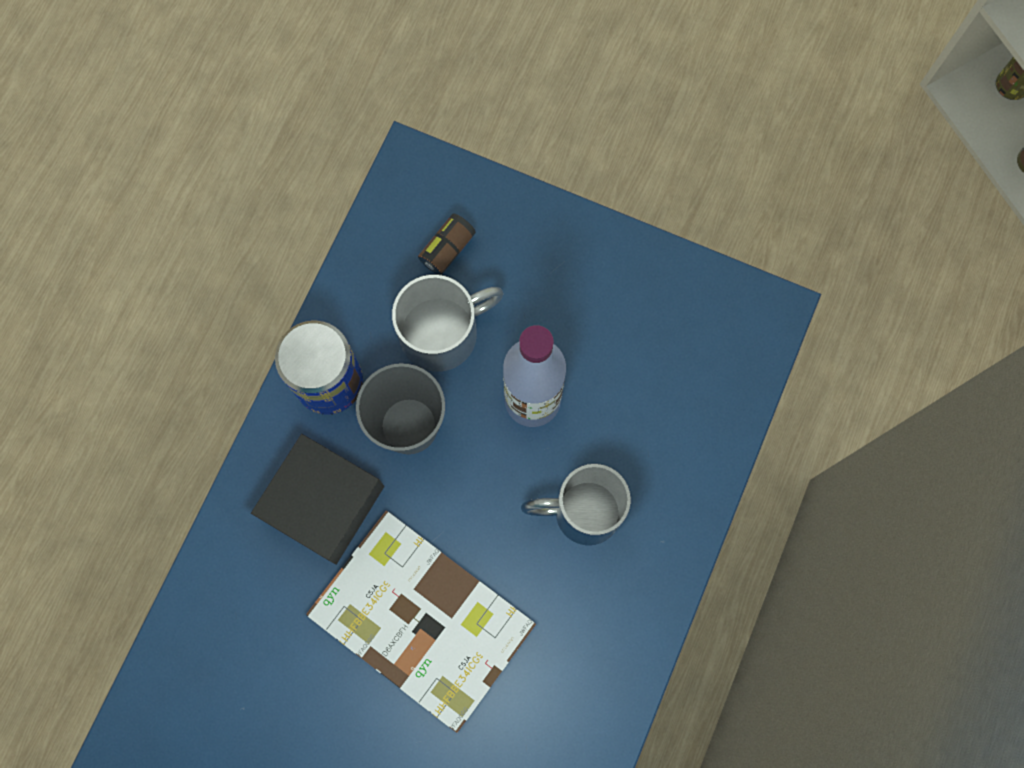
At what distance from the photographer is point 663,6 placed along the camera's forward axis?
232.1cm

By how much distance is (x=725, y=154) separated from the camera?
2.25 metres

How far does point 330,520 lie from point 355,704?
0.19 meters

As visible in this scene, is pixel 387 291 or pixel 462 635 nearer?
pixel 462 635

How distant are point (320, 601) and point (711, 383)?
469 millimetres

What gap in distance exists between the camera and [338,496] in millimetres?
1182

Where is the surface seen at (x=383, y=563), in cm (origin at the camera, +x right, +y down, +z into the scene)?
(-13.1, 18.3, 119.9)

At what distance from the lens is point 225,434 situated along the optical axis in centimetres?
212.4

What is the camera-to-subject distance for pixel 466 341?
3.969 ft

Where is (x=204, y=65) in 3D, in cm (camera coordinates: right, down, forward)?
(-59.9, -62.1, 229.4)

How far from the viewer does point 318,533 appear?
1173 millimetres

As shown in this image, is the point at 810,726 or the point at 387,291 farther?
the point at 810,726

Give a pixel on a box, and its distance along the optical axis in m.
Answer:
[318, 499], 1.181 m

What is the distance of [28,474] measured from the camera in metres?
2.11

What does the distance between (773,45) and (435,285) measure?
4.399ft

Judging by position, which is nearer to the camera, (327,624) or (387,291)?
(327,624)

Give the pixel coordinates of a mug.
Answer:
(439, 321)

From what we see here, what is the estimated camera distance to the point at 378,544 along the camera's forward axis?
3.947 feet

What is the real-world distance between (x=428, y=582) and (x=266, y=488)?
0.620 feet
